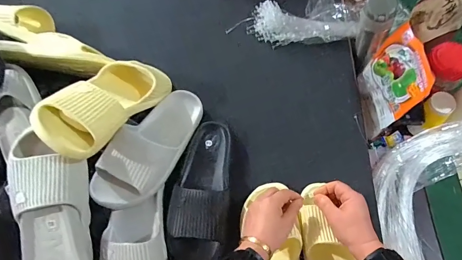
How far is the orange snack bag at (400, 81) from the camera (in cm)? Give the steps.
Opposite edges: (408, 22), (368, 139)
Physical size ≈ 26.4 cm
Size in the image = √((408 − 368)² + (139 − 22)²) = 124 px
Focal length ≈ 320 px
Depth = focal length × physical size ÷ size in the image = 320 × 26.4 ÷ 124 = 68.1 cm
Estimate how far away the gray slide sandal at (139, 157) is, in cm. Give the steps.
Opposite edges: (181, 89), (109, 208)
Physical size ≈ 25.5 cm
Size in the image = √((181 − 109)² + (208 − 89)²) = 139 px
Depth = focal length × physical size ÷ size in the image = 320 × 25.5 ÷ 139 = 58.7 cm
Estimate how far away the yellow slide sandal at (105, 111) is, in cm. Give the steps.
Opposite edges: (45, 145), (146, 64)
Physical size ≈ 22.1 cm
Size in the image = √((146 − 45)² + (145 − 64)²) = 129 px
Depth = focal length × physical size ÷ size in the image = 320 × 22.1 ÷ 129 = 54.8 cm
